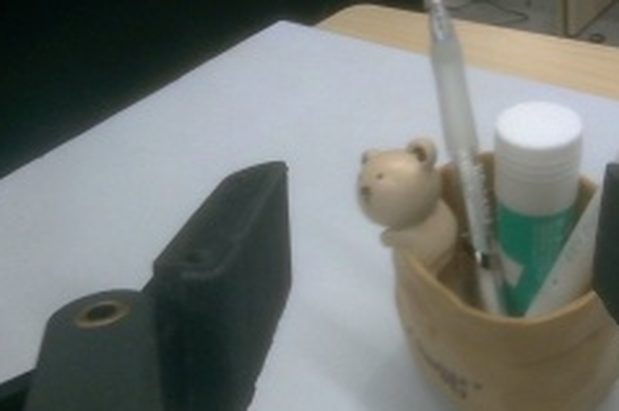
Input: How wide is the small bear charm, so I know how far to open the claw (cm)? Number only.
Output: 2.3
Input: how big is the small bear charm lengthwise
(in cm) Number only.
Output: 3.6
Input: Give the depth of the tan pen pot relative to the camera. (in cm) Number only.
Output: 16.7
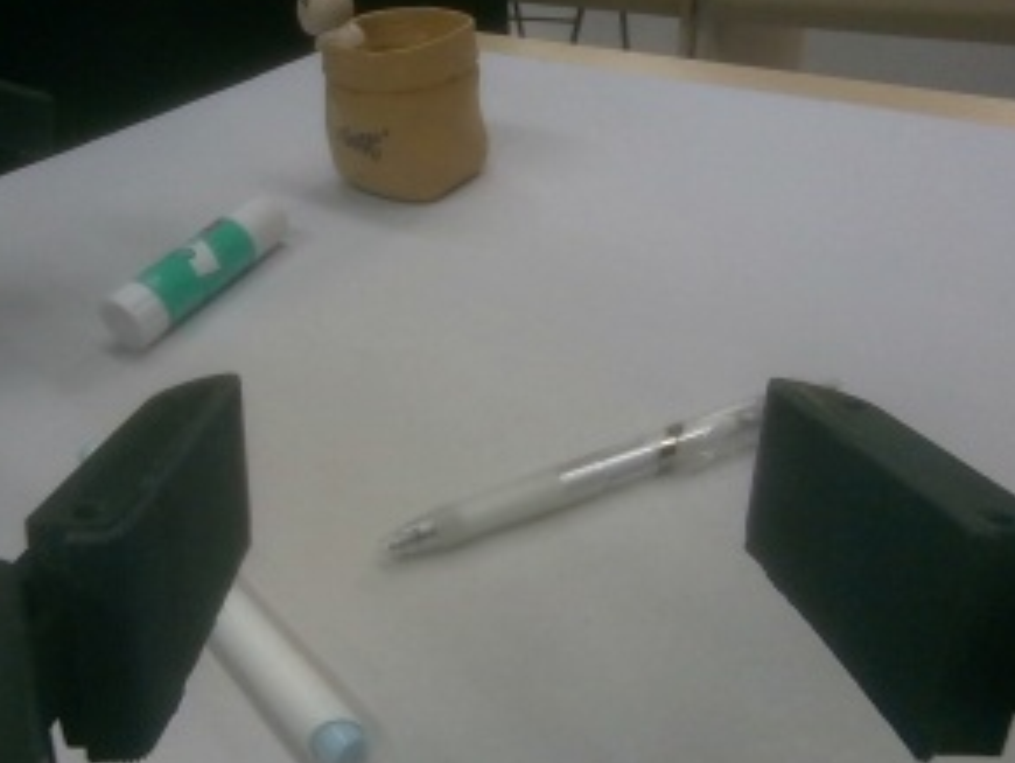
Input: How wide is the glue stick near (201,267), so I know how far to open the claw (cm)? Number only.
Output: 2.4
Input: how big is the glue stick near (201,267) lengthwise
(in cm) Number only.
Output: 9.9
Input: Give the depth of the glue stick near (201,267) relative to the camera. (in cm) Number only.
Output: 33.0
